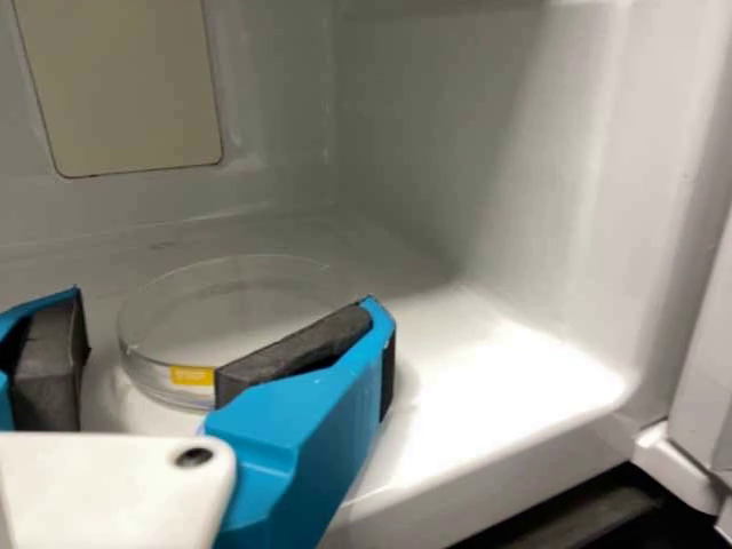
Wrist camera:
Need depth of the spot at pixel [644, 38] from the camera. Roughly is fine.
Answer:
Its depth is about 15 centimeters.
Please compare the spot at pixel [323, 73] and the spot at pixel [133, 418] and say which is nearer to the camera.
Answer:
Closer: the spot at pixel [133, 418]
If I'm looking through this camera, how far away is the spot at pixel [698, 132]? Roughly is fine.
Answer:
Its depth is about 14 centimeters.
Is it the case that the spot at pixel [315, 111] lies farther from the camera than the spot at pixel [719, 72]?
Answer:
Yes
Given 20 centimeters, is the spot at pixel [125, 206] nearer the camera than that?
Answer:
No
The spot at pixel [698, 132] from the spot at pixel [323, 73], distance? Roughly is fine.
Answer:
Somewhere around 27 centimeters.
